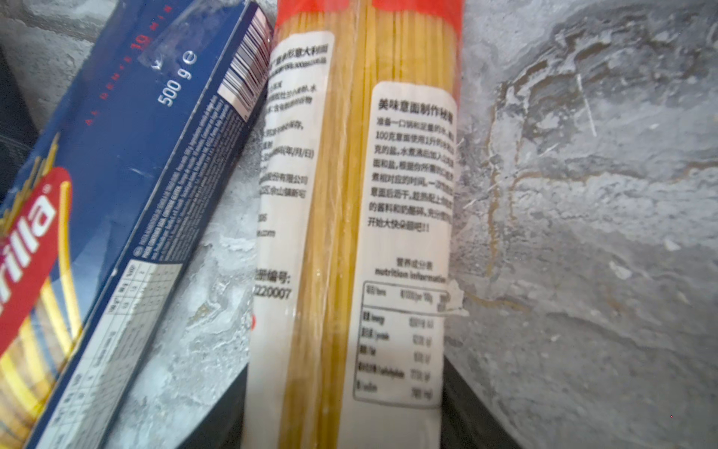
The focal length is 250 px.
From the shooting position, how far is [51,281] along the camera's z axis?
86 millimetres

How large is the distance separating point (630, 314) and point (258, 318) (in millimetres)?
128

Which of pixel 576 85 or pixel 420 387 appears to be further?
pixel 576 85

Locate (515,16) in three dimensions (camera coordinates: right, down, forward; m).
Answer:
(0.080, -0.088, 0.116)

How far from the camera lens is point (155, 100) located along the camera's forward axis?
0.310ft

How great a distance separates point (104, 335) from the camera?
0.307 ft

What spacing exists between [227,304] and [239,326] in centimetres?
1.1

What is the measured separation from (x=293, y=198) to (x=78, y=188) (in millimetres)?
83

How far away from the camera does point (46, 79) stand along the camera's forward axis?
0.164 m

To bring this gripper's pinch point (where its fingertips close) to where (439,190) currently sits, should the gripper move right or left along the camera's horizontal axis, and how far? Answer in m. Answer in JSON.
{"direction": "right", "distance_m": 0.030}

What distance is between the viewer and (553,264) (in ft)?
0.316

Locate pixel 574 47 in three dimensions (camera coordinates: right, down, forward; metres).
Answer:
(0.101, -0.070, 0.109)

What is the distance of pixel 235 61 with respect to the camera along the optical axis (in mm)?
103

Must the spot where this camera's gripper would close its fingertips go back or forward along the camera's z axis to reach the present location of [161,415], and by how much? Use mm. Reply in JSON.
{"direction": "forward", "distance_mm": 18}

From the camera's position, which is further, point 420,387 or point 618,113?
point 618,113

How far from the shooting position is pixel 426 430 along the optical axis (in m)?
0.064

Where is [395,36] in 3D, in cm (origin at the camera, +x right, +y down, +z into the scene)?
(1.7, -5.4, 7.9)

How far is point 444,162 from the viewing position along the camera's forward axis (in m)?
0.076

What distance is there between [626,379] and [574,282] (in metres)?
0.032

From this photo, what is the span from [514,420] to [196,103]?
0.531 feet

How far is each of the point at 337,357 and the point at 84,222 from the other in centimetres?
9.9

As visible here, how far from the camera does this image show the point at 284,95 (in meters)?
0.080

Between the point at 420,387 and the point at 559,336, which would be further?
the point at 559,336

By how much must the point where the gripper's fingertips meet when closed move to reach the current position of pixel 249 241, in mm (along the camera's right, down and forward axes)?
(-43, -41, 25)

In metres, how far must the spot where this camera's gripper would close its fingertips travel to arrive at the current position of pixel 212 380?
0.061
